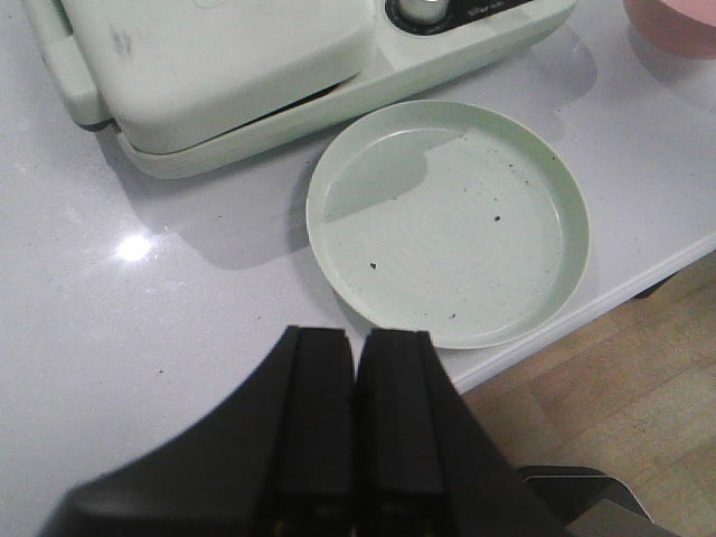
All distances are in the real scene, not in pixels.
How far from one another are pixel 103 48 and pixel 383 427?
301 mm

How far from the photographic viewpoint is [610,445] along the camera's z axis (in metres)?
1.028

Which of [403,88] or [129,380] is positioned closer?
[129,380]

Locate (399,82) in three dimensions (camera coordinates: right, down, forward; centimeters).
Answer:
(2.8, -10.9, 37.0)

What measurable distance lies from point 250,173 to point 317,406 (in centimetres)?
31.8

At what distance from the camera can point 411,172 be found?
388mm

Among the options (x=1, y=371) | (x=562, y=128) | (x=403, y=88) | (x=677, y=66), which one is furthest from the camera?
(x=677, y=66)

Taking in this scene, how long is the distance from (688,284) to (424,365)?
4.227 ft

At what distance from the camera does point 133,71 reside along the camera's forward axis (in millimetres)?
301

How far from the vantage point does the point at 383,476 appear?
2.83 inches

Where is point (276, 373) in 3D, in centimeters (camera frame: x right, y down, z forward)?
(-1.4, 2.2, 9.4)

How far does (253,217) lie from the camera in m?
0.372

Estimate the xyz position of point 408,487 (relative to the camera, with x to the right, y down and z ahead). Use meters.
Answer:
(0.006, 0.031, 0.071)

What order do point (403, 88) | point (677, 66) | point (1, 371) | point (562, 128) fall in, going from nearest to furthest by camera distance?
point (1, 371)
point (403, 88)
point (562, 128)
point (677, 66)

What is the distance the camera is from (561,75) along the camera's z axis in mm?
446

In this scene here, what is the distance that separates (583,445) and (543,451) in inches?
3.05

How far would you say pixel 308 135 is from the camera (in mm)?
405

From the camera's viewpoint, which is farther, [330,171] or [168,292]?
[330,171]

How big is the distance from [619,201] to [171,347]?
0.317 m

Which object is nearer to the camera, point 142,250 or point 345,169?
point 142,250

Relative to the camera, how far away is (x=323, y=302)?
348mm

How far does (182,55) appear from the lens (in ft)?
1.006

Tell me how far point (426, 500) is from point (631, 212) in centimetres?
37.2
